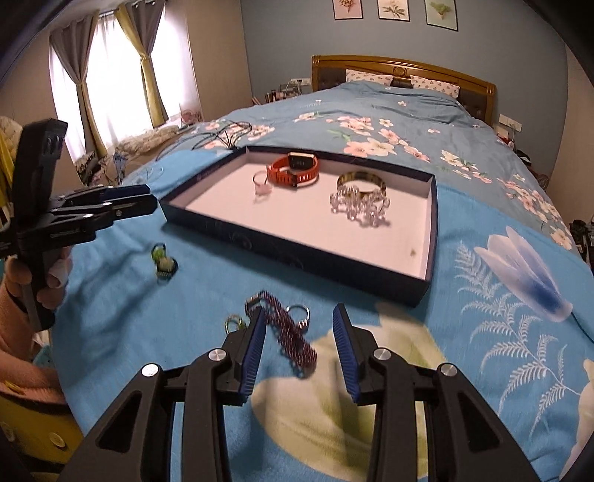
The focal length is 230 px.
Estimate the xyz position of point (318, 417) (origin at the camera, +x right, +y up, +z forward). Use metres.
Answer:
(0.012, -0.093, 0.109)

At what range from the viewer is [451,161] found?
59.1 cm

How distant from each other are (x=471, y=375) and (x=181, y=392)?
17.0cm

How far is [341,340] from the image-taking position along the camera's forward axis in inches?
3.89

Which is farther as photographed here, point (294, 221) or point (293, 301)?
point (294, 221)

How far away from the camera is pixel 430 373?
6.8 cm

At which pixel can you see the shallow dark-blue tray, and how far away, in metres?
(297, 255), 0.176 metres

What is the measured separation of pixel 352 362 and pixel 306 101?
151.5cm

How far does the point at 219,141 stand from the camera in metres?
0.80

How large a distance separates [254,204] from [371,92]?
1.78m

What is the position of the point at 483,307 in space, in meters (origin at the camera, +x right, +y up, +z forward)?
(0.156, -0.043, 0.142)

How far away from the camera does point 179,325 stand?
15.7cm

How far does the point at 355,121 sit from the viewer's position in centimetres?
68.2

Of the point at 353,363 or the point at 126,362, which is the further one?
the point at 126,362

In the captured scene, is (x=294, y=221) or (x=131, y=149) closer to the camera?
(x=294, y=221)

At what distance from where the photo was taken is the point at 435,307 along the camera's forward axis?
0.493ft

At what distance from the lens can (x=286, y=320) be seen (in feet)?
0.49

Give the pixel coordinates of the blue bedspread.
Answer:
[463, 307]

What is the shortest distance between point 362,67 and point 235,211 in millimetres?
2202

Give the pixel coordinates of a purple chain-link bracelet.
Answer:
[291, 333]
